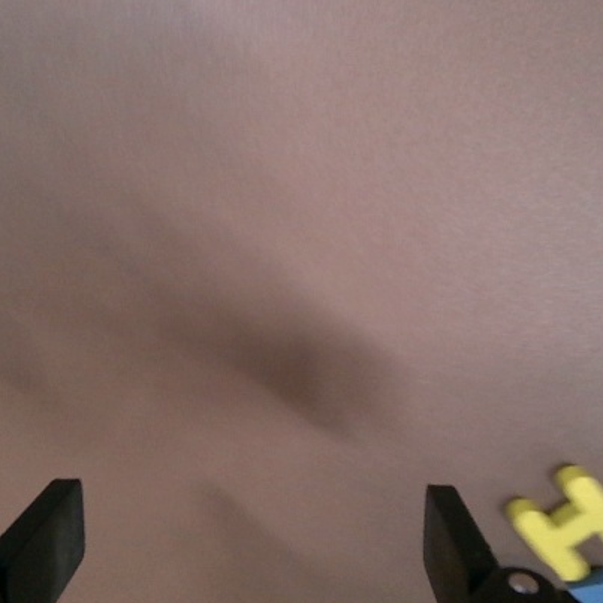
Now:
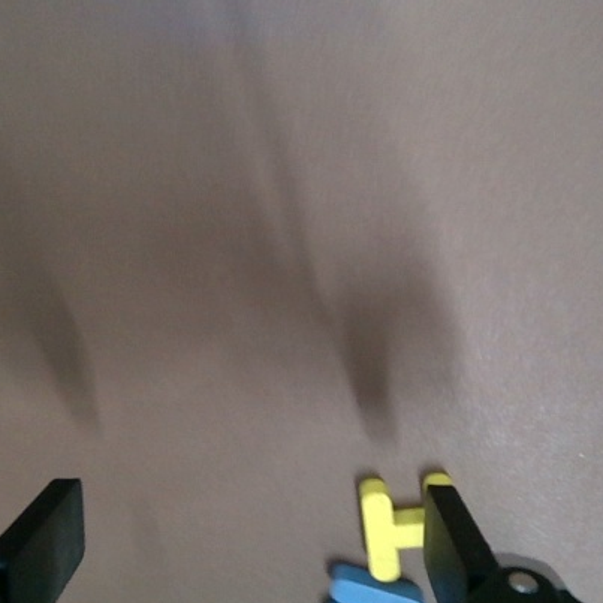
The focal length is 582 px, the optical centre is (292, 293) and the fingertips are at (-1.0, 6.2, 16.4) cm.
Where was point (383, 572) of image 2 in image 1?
[569, 573]
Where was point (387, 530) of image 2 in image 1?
[550, 536]
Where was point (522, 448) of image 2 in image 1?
out of view
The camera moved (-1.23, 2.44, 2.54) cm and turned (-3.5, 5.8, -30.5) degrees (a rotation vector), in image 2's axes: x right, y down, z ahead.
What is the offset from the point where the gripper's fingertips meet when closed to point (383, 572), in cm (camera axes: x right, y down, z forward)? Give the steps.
Match in image 1: (569, 573)
Lens distortion: small
Corrected for the turn = (569, 573) rotated by (3.5, -5.8, 30.5) degrees = (337, 605)
Disparity in x = 337 − 383 = -46 px
Pixels from centre = 337 − 292 = 45 px
Depth = (focal length × move right − pixels from centre × move ahead) ÷ disparity = (582 × (-1.23) − 45 × 2.54) ÷ (-46) = (-715.86 − 114.3) ÷ (-46) = -830.16 ÷ (-46) = 18.0 cm
Right of the camera = (x − centre x) × depth ÷ focal length = (383 − 292) × 18.0 ÷ 582 = 2.8 cm
Down from the camera = (y − centre y) × depth ÷ focal length = (572 − 293) × 18.0 ÷ 582 = 8.6 cm
Offset = (right, down, depth) − fingertips = (2.8, 8.6, 18.0) − (-1.0, 6.2, 16.4) = (3.8, 2.4, 1.6) cm
Would closing now pinch that exact spot? no
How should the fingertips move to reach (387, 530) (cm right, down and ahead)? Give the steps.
Match in image 1: (550, 536)
Lens distortion: small
Corrected for the turn = (550, 536) rotated by (3.5, -5.8, 30.5) degrees = (340, 567)
Disparity in x = 340 − 387 = -47 px
Pixels from centre = 340 − 292 = 48 px
Depth = (focal length × move right − pixels from centre × move ahead) ÷ disparity = (582 × (-1.23) − 48 × 2.54) ÷ (-47) = (-715.86 − 121.92) ÷ (-47) = -837.78 ÷ (-47) = 17.8 cm
Right of the camera = (x − centre x) × depth ÷ focal length = (387 − 292) × 17.8 ÷ 582 = 2.9 cm
Down from the camera = (y − centre y) × depth ÷ focal length = (530 − 293) × 17.8 ÷ 582 = 7.2 cm
Offset = (right, down, depth) − fingertips = (2.9, 7.2, 17.8) − (-1.0, 6.2, 16.4) = (3.9, 1.0, 1.4) cm
Would closing now pinch that exact spot? maybe
